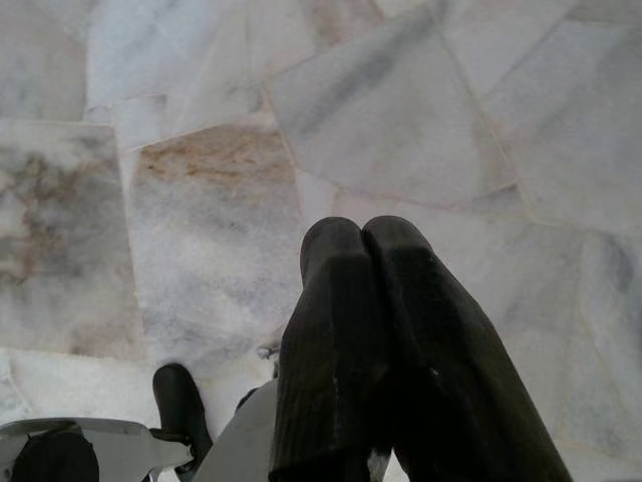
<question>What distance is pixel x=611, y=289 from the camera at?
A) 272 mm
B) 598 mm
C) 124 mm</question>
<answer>B</answer>
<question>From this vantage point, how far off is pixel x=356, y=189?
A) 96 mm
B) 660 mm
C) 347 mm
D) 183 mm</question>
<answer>B</answer>
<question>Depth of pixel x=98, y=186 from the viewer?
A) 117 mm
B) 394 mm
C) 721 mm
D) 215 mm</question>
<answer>C</answer>
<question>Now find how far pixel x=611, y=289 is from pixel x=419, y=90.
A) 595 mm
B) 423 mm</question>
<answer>B</answer>
